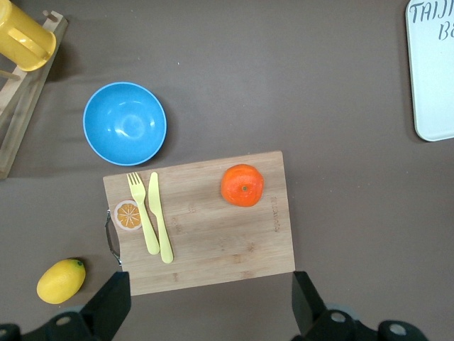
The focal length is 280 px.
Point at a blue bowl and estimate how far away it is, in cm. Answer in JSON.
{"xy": [125, 123], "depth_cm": 48.3}
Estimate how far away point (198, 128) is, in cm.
50.4
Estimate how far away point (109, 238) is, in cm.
52.2
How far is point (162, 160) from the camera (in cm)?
50.9
